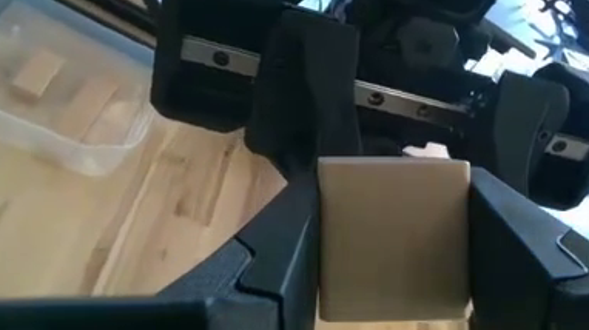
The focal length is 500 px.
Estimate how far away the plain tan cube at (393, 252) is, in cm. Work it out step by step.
True size ≈ 3.1 cm
Edge pixels: (393, 158), (393, 319)
Size in the image = 319 − 158 = 161 px
Depth = focal length × true size ÷ size in the image = 500 × 3.1 ÷ 161 = 9.6 cm
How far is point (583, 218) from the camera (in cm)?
291.8
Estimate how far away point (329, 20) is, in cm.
17.1
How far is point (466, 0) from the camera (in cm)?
19.7
